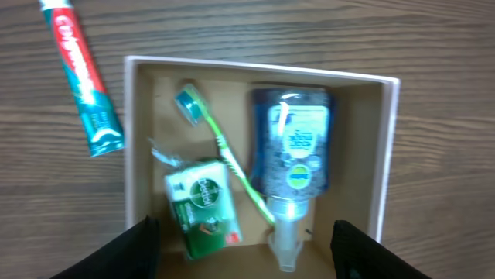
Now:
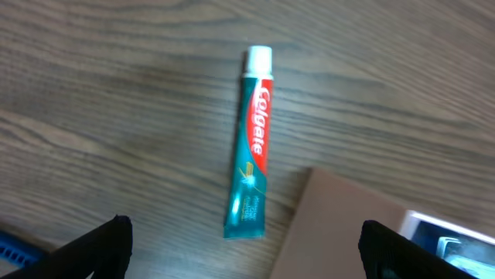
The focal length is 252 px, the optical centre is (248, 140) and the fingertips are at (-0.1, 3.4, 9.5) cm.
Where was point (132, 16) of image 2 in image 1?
out of view
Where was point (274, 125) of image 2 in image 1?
[100, 51]
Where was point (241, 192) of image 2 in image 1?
[86, 112]
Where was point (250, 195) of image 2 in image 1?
[97, 113]
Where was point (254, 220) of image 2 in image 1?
[113, 134]
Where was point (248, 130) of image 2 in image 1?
[64, 56]
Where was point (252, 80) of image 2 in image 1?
[48, 12]
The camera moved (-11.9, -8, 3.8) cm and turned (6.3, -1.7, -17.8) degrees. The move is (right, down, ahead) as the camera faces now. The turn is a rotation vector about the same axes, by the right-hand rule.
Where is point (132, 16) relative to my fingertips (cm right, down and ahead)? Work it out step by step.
In image 1: out of view, so can't triangulate
Estimated depth ≈ 17.5 cm
Right of the camera = (x - centre x) · depth / focal length = (132 - 248) · 17.5 / 252 = -8.1 cm
Down from the camera = (y - centre y) · depth / focal length = (16 - 140) · 17.5 / 252 = -8.6 cm
Offset = (right, down, depth) - fingertips = (-8.1, -8.6, 17.5) - (-0.1, 3.4, 9.5) = (-8.0, -12.0, 8.0) cm
Would the fingertips close on that exact spot? no
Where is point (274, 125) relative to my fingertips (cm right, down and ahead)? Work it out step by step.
In image 1: (100, 51)
Lens distortion: small
Without the rotation = (100, 51) rotated by (-6.3, 1.7, 17.8) degrees = (143, 45)
Disparity in x = 143 - 274 = -131 px
Pixels from centre = 143 - 248 = -105 px
Depth = (focal length · move right - pixels from centre · move ahead) / disparity = (252 · (-11.9) - (-105) · 3.8) / (-131) = (-2998.8 - (-399)) / (-131) = -2599.8 / (-131) = 19.8 cm
Right of the camera = (x - centre x) · depth / focal length = (274 - 248) · 19.8 / 252 = 2.0 cm
Down from the camera = (y - centre y) · depth / focal length = (125 - 140) · 19.8 / 252 = -1.2 cm
Offset = (right, down, depth) - fingertips = (2.0, -1.2, 19.8) - (-0.1, 3.4, 9.5) = (2.1, -4.6, 10.3) cm
Would the fingertips close on that exact spot? no
